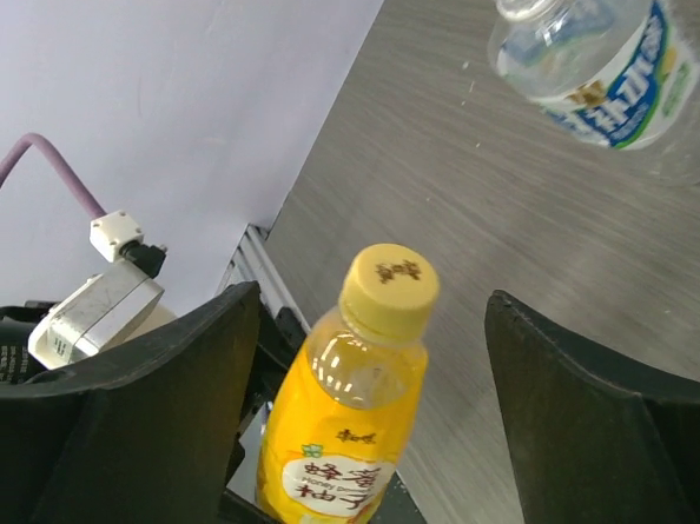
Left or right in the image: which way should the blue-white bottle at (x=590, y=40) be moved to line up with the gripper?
left
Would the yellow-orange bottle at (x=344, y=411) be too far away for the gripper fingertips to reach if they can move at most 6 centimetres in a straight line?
no
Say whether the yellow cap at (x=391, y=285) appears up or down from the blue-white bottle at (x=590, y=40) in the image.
down
